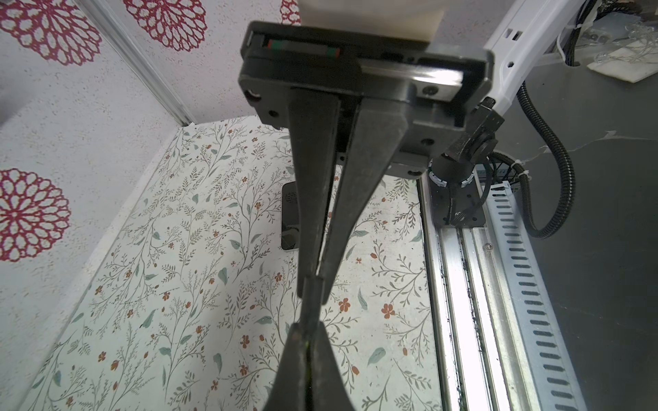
Say whether pixel (x=360, y=186) is located less than 6.7 inches from the camera that shot this. (yes/no) Yes.
does pixel (x=380, y=253) sit further than 30 inches away from the lens
(yes/no) No.
At what distance from the camera does pixel (x=541, y=39) appear? Report lengths in inches. Tell me briefly. Approximately 10.1 inches.
